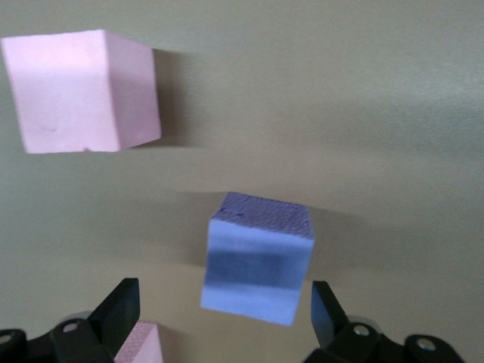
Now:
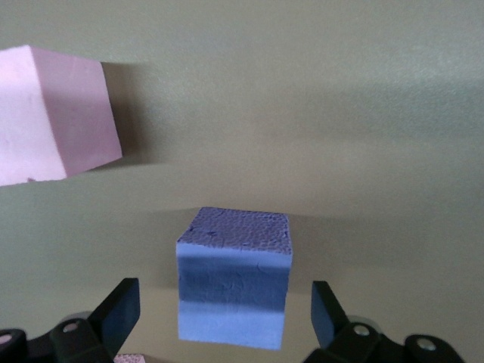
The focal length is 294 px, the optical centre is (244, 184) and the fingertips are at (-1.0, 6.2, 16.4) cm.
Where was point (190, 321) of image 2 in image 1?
[213, 292]
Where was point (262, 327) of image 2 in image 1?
[278, 304]
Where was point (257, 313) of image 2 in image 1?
[275, 290]
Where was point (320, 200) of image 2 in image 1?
[339, 196]
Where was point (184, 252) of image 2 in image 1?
[217, 229]
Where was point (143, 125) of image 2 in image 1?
[183, 111]
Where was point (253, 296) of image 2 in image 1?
[274, 274]
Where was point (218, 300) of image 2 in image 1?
[241, 275]
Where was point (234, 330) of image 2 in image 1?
[253, 303]
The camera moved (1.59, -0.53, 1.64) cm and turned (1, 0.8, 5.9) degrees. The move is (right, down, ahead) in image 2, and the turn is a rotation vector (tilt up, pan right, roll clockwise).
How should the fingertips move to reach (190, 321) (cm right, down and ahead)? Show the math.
Match in image 1: (213, 292)
Lens distortion: small
Corrected for the turn = (213, 292) rotated by (-1, -0.8, -5.9) degrees = (220, 301)
Disparity in x = 220 − 190 = 30 px
Pixels from centre = 220 − 244 = -24 px
Depth = (focal length × move right − pixels from centre × move ahead) / disparity = (294 × 1.59 − (-24) × 1.64) / 30 = (467.46 − (-39.36)) / 30 = 506.82 / 30 = 16.9 cm
Right of the camera = (x − centre x) × depth / focal length = (190 − 244) × 16.9 / 294 = -3.1 cm
Down from the camera = (y − centre y) × depth / focal length = (321 − 184) × 16.9 / 294 = 7.9 cm
From the fingertips = (right, down, depth) − fingertips = (-3.1, 7.9, 16.9) − (-1.0, 6.2, 16.4) = (-2.1, 1.7, 0.5) cm
Is that point where the fingertips would close? maybe
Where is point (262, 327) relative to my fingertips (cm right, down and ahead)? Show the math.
Match in image 1: (278, 304)
Lens distortion: small
Corrected for the turn = (278, 304) rotated by (-1, -0.8, -5.9) degrees = (287, 306)
Disparity in x = 287 − 262 = 25 px
Pixels from centre = 287 − 244 = 43 px
Depth = (focal length × move right − pixels from centre × move ahead) / disparity = (294 × 1.59 − 43 × 1.64) / 25 = (467.46 − 70.52) / 25 = 396.94 / 25 = 15.9 cm
Right of the camera = (x − centre x) × depth / focal length = (262 − 244) × 15.9 / 294 = 1.0 cm
Down from the camera = (y − centre y) × depth / focal length = (327 − 184) × 15.9 / 294 = 7.7 cm
From the fingertips = (right, down, depth) − fingertips = (1.0, 7.7, 15.9) − (-1.0, 6.2, 16.4) = (2.0, 1.5, -0.5) cm
Is that point where the fingertips would close? maybe
